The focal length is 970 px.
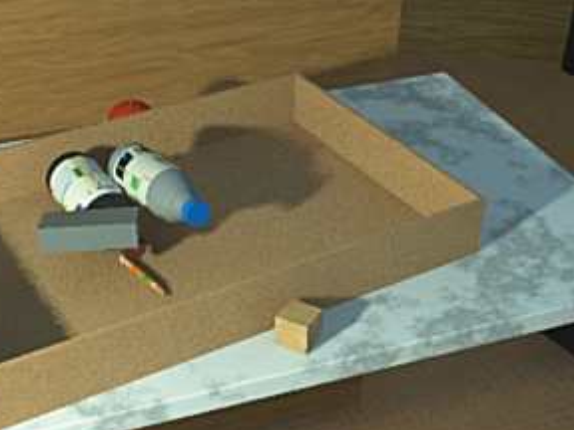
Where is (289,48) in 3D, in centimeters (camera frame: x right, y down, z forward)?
(0.4, -28.2, 168.1)

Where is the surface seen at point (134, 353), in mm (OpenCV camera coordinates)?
(-150, 136, 940)

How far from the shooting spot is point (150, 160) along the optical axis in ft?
3.669

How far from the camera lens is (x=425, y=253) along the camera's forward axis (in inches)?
43.83

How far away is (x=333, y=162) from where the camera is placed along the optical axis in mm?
1337

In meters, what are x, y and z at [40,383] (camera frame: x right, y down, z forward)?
(-0.232, 0.159, 0.892)

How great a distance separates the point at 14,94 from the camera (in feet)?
5.029

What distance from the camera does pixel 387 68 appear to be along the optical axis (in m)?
1.777

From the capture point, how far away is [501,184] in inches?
51.30

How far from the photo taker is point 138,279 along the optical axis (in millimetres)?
1098

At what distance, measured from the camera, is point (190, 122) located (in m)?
1.338

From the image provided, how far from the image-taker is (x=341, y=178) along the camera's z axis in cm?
130.1
